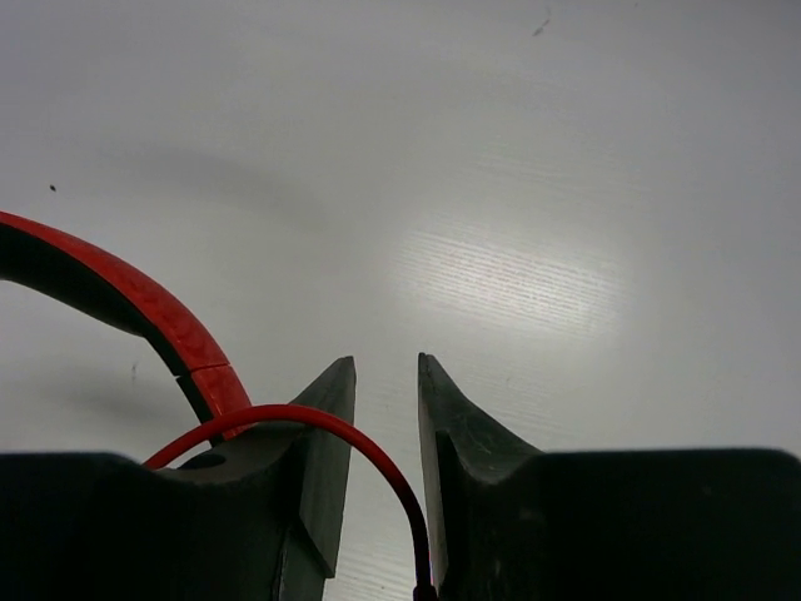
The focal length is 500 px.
### How far must the jaws travel forward to reach the level of the headphones located at (45, 259)? I need it in centimetres. Return JSON.
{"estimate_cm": 0.6}

### Is the tool tip left of the headphones located at (45, 259)? Return JSON.
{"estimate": false}

